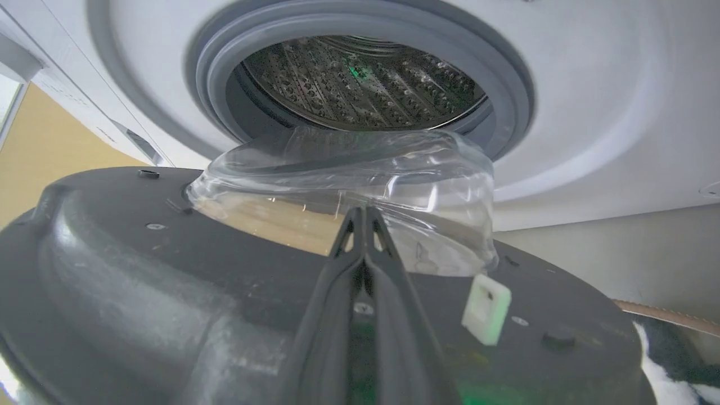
Input: Tell me how far it is between the spot at pixel 583,178 and the spot at pixel 616,147. Answer in millimetres. Leave out the unit.
Output: 73
Input: distance camera the spot at pixel 639,86
Answer in millimetres. Leave out the unit.
Output: 181
Input: Find the real distance, not the image one, between the spot at pixel 639,86 and the spot at pixel 547,210. Answer in millimetres. Leave out the unit.
Output: 313
Input: What's the camera's distance to the spot at pixel 240,22 in millimetres? Leave out the unit.
Output: 173
Input: Length of the straight line joining the spot at pixel 240,22 and the spot at pixel 607,91 in millimetres? Leave out the unit.
Output: 264
Input: Assess if the spot at pixel 547,210 is at a larger distance from the camera than the spot at pixel 607,91. Yes or no?
Output: Yes
Input: Looking at this photo, what's the depth of the spot at pixel 83,101 in millimetres? Leave out the unit.
Output: 273
